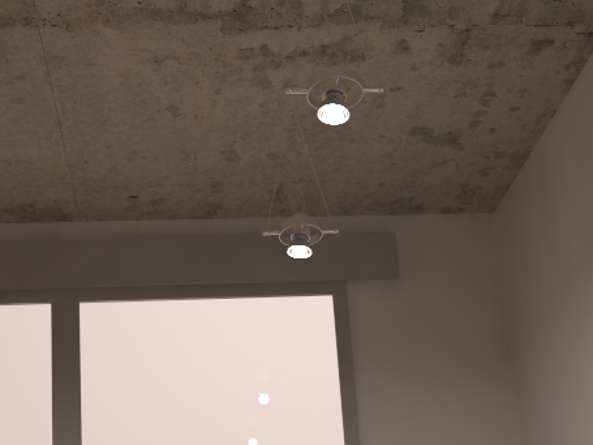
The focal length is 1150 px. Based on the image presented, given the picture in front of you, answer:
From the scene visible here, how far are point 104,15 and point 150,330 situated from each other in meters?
1.37

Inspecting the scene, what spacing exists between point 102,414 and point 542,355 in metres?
1.54

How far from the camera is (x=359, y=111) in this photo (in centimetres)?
367

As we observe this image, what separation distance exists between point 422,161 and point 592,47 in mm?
790

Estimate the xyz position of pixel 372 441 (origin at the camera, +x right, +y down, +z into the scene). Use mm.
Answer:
(270, 780, 4046)

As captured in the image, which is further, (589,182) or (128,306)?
(128,306)

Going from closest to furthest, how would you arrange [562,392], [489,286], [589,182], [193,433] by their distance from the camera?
[589,182], [562,392], [193,433], [489,286]

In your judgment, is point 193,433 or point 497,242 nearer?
point 193,433

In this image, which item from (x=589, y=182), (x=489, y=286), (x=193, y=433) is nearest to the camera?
(x=589, y=182)

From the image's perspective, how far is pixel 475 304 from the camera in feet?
14.1

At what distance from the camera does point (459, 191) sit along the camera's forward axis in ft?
14.0

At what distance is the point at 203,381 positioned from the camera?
160 inches

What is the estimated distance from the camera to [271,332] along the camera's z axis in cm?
417

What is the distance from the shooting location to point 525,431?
407cm

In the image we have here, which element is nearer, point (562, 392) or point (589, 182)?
point (589, 182)

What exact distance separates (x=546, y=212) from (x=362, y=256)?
747mm

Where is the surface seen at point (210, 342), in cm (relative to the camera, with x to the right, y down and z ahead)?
(-31, 43, 413)

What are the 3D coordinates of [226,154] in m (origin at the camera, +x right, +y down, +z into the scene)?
(-0.23, -0.22, 3.88)

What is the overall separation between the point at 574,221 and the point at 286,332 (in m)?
1.15

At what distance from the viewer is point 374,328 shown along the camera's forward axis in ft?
13.9

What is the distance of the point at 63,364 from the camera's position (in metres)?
4.04

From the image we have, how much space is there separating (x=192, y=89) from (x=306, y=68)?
13.7 inches

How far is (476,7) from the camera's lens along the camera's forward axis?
126 inches
